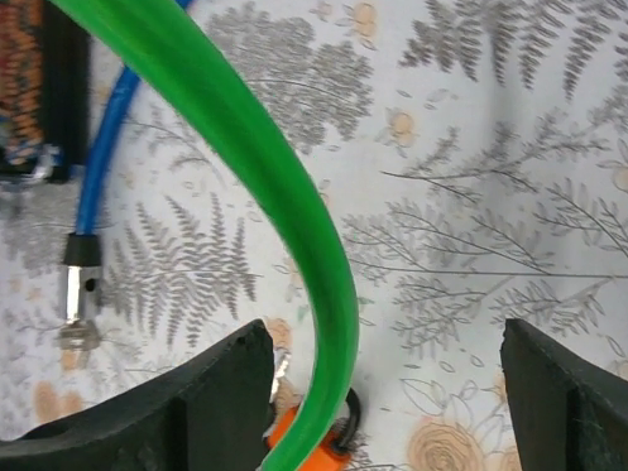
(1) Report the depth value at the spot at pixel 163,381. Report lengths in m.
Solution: 0.103
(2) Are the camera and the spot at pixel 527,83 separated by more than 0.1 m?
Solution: Yes.
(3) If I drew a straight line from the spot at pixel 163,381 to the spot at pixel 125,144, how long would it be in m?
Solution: 0.321
